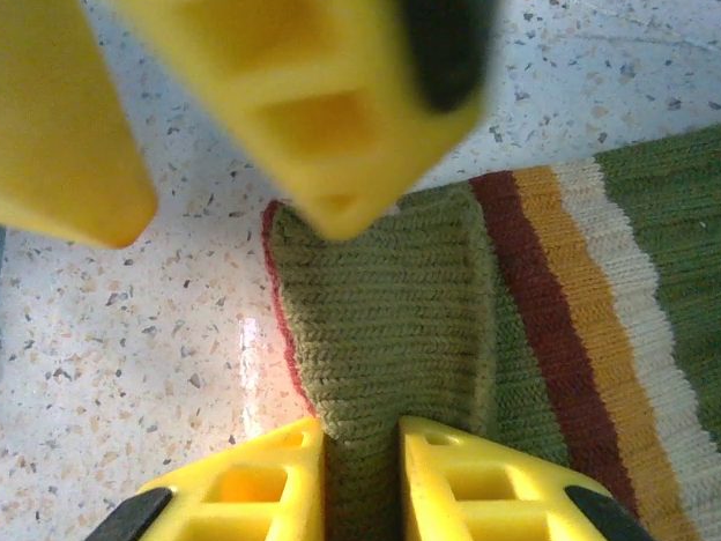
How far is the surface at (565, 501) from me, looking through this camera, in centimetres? 5.9 centimetres.
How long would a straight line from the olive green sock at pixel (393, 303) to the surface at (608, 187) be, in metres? 0.054 metres.
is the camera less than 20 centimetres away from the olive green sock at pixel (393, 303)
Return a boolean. True
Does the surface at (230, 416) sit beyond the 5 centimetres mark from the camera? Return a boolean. True
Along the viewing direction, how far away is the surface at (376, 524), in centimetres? 8.0 centimetres.
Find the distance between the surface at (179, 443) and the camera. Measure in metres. 0.109 metres.
